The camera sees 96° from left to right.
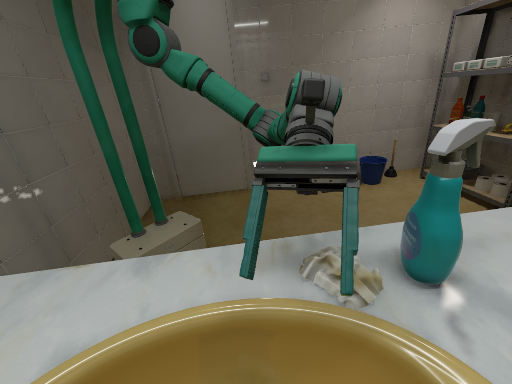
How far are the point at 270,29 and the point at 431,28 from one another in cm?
161.9

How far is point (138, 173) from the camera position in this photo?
2.424 meters

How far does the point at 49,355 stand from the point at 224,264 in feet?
0.841

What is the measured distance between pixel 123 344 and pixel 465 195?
2.838 metres

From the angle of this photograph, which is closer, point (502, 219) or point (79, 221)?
point (502, 219)

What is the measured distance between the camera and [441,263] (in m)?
0.311

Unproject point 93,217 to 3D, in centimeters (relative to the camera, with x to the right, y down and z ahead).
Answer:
(-114.4, 18.0, 163.2)

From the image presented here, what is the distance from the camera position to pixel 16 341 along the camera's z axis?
322 millimetres

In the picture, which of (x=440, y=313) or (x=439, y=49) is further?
(x=439, y=49)

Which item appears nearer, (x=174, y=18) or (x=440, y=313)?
(x=440, y=313)

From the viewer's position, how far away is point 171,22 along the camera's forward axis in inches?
82.56

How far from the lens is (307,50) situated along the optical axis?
228.4 cm

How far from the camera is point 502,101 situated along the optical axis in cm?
204.0

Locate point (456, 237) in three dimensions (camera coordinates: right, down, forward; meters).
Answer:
(0.256, 0.058, 0.296)

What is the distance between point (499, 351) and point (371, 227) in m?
0.255

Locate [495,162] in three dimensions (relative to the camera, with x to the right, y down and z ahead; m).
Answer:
(2.230, -0.275, 2.158)

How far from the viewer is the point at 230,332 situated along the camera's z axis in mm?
316

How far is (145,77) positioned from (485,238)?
8.662 ft

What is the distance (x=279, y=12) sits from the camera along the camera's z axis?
214.1 cm

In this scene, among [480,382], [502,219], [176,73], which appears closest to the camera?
[480,382]

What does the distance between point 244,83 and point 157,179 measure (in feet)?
4.679

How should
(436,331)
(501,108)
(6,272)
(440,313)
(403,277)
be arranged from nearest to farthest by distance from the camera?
(436,331) → (440,313) → (403,277) → (6,272) → (501,108)

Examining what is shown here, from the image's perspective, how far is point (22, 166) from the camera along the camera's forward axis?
115.2 cm
